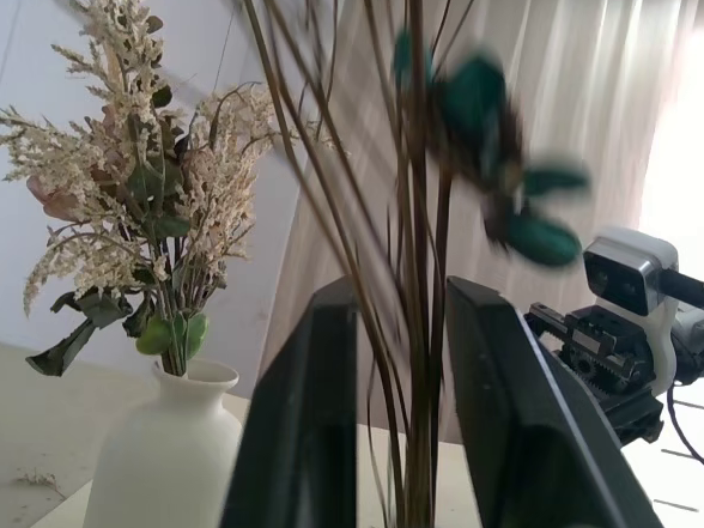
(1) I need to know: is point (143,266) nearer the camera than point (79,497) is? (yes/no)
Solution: yes
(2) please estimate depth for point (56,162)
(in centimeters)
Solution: 19.2 cm
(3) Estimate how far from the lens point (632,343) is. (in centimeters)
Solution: 29.6 cm
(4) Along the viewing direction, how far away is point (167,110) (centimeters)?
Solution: 21.1 cm
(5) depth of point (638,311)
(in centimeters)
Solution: 29.6 cm
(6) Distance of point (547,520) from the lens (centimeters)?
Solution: 7.1 cm
